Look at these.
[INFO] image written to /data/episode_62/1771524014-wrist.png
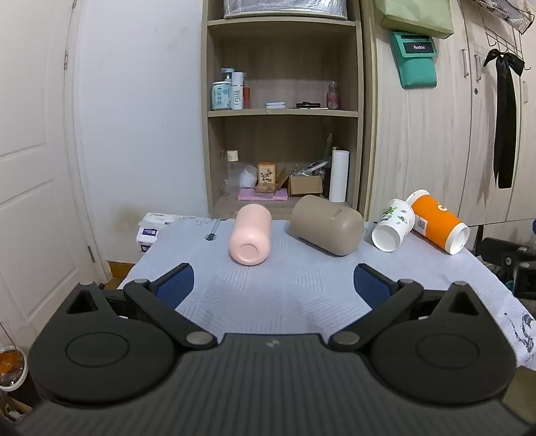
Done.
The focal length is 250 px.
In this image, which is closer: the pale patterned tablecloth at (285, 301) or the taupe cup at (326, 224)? The pale patterned tablecloth.
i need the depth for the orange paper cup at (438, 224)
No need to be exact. 380 mm.
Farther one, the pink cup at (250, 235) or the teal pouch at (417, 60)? The teal pouch.
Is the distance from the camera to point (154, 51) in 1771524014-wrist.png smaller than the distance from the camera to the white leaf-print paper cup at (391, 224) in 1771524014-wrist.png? No.
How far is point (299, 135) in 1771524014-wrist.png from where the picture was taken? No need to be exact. 994 mm.
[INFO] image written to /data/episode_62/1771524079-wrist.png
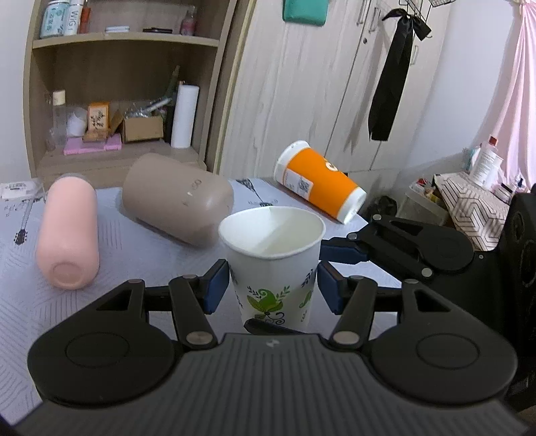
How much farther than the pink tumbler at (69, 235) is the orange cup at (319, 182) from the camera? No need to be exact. 221 mm.
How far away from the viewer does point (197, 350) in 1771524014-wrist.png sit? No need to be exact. 56 mm.
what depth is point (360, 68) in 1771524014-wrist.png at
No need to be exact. 647 mm.
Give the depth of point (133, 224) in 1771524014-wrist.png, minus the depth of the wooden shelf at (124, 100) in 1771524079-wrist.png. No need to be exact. 576 mm.
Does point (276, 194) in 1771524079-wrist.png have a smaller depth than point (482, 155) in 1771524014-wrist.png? Yes.
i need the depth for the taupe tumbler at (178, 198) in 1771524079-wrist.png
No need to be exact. 218 mm.
